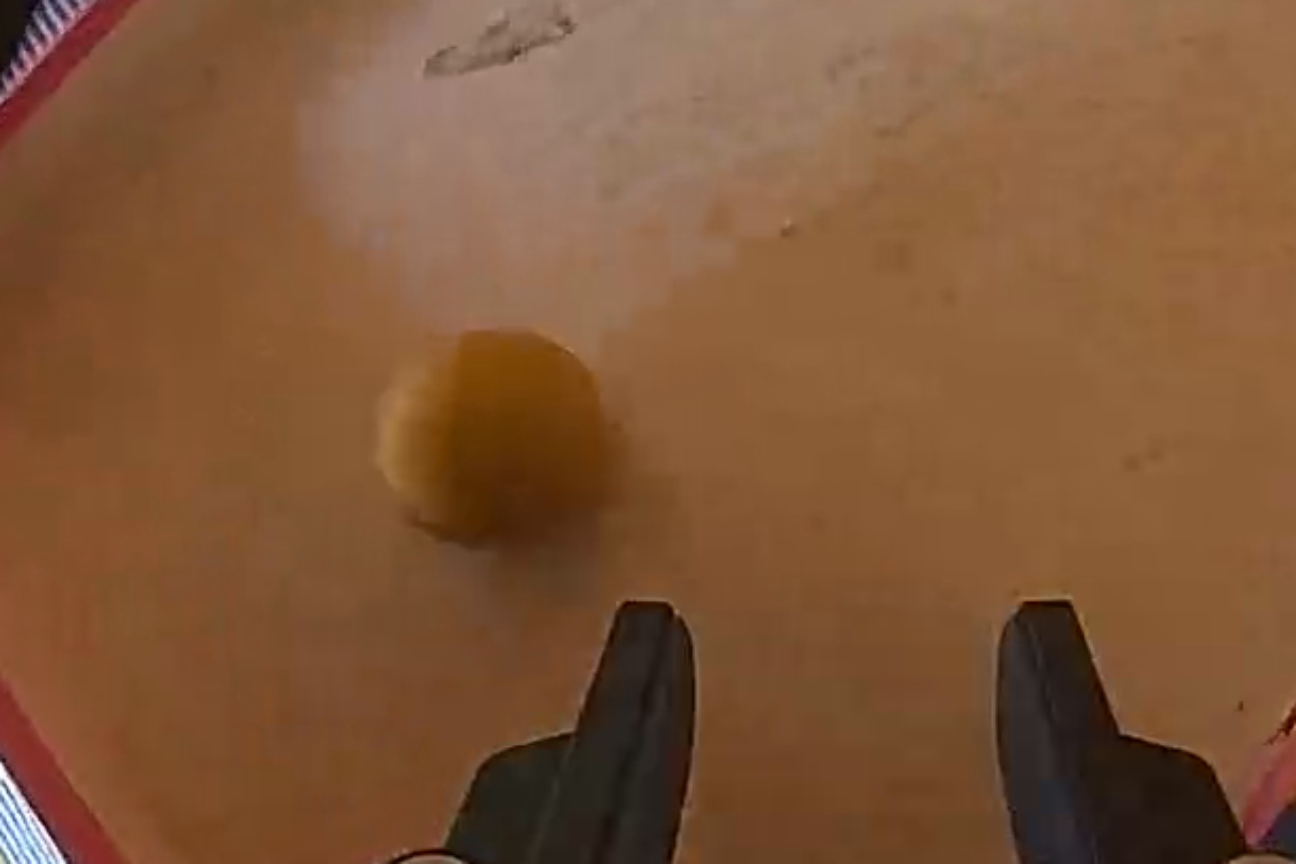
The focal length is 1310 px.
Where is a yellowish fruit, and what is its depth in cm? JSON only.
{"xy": [488, 424], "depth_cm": 14.0}
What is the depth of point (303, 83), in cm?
19.3
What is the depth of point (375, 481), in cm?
15.8
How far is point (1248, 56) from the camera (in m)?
0.167
